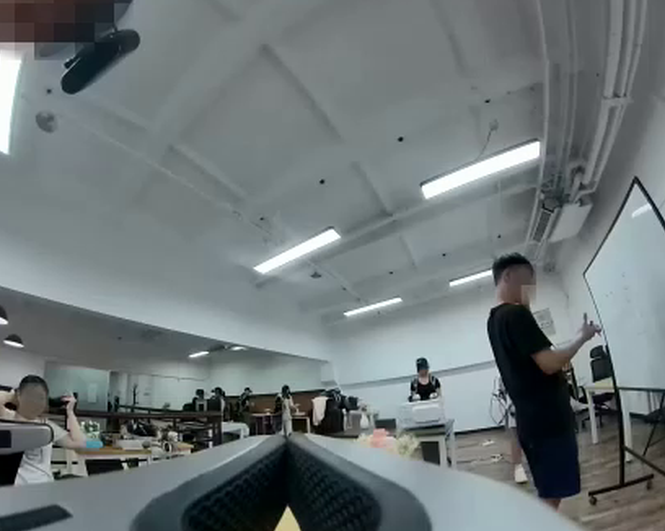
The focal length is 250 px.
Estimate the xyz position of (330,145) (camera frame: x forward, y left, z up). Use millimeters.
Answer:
(3028, -2, 1488)

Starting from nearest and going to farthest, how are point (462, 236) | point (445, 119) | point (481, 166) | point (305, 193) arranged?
1. point (481, 166)
2. point (445, 119)
3. point (305, 193)
4. point (462, 236)

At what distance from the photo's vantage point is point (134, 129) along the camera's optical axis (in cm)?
219.7

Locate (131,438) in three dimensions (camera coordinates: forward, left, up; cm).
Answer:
(127.2, 163.1, -138.7)

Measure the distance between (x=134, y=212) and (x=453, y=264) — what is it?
599.4cm

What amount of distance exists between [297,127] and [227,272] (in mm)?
2986

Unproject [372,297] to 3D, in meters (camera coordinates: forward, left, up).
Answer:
(5.837, -0.953, -0.732)

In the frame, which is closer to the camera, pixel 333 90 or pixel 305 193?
pixel 333 90

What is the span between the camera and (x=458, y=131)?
2973 mm

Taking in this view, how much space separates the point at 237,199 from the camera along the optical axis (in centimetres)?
345.1

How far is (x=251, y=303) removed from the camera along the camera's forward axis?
483.6cm

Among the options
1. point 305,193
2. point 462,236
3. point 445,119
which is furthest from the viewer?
point 462,236

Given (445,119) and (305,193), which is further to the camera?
(305,193)

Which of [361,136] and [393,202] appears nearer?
[361,136]

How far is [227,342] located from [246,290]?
49.51 inches

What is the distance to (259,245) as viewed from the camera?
169.41 inches

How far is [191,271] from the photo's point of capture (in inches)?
149.65

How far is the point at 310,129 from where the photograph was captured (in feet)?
9.228

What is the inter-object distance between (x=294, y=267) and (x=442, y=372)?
173.38 inches

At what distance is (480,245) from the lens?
4931 millimetres

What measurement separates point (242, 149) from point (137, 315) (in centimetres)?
262.1

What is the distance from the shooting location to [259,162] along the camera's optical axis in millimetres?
3042

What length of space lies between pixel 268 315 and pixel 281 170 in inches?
123.79
